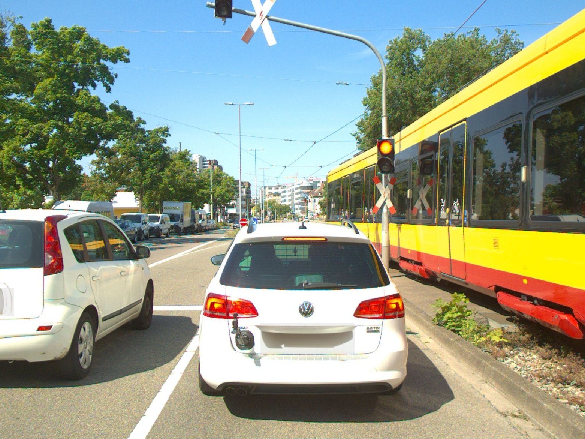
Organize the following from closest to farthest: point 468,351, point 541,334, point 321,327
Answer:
1. point 321,327
2. point 468,351
3. point 541,334

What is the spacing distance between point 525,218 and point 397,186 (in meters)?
6.88

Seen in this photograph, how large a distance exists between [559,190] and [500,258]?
189 centimetres

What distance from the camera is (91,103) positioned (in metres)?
32.2

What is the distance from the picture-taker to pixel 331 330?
4.37 metres

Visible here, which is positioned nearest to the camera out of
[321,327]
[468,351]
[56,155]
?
[321,327]

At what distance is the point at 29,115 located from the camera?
111 feet

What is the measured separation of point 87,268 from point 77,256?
0.17m

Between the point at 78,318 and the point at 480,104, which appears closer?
the point at 78,318

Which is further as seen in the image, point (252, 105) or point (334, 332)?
point (252, 105)

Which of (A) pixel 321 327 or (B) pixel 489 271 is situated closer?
(A) pixel 321 327

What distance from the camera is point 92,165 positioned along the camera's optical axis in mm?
45543

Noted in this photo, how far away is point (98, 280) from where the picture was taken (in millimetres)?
6113

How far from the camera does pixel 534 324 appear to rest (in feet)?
25.0

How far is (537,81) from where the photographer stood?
6.93 metres

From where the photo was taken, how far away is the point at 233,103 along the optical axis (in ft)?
160

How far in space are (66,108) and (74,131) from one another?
4.14 metres

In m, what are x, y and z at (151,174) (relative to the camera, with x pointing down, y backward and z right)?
(-3.92, -55.10, -12.87)

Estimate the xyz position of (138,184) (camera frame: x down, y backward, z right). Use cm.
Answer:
(-307, -5531, -1408)

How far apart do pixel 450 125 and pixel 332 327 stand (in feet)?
22.1

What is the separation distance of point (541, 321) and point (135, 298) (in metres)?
5.20

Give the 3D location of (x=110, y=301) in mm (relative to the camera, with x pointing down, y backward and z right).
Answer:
(830, -6462, -1938)

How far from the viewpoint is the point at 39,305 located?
5180 mm
